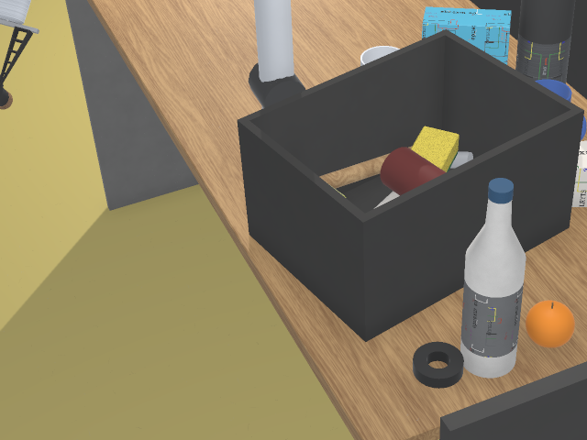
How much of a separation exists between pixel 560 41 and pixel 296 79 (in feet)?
1.470

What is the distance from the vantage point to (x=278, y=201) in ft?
5.406

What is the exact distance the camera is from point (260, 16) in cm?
176.8

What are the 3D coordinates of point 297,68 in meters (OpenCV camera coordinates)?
(0.008, -0.290, 2.164)

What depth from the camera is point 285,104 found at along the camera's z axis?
1.676 m

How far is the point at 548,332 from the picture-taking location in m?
1.531

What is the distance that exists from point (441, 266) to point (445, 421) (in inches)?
19.74

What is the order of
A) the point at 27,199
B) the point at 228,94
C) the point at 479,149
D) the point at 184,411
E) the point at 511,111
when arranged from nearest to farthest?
the point at 511,111 → the point at 479,149 → the point at 228,94 → the point at 184,411 → the point at 27,199

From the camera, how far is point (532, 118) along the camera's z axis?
5.599 ft

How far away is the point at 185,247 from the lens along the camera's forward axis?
116.91 inches

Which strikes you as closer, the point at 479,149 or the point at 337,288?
the point at 337,288

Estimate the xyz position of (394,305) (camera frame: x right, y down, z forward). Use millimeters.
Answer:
(142, 121, 1593)

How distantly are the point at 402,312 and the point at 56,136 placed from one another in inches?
79.65

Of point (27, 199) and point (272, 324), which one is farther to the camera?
point (27, 199)

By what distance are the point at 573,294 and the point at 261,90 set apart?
0.592 m

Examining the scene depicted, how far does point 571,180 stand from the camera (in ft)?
5.566

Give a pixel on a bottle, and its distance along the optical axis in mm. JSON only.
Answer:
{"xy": [492, 289], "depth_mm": 1429}

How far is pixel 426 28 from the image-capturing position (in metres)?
1.894
